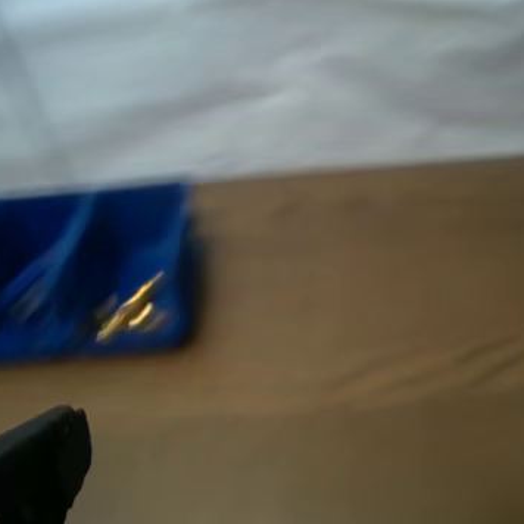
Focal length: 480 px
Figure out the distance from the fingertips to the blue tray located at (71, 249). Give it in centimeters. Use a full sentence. The blue tray located at (71, 249) sits 36.6 cm from the gripper's fingertips.
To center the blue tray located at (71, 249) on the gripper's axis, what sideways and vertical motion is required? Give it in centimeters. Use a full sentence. The sideways and vertical offset from the gripper's axis to the blue tray located at (71, 249) is 21.1 cm left and 10.5 cm down.
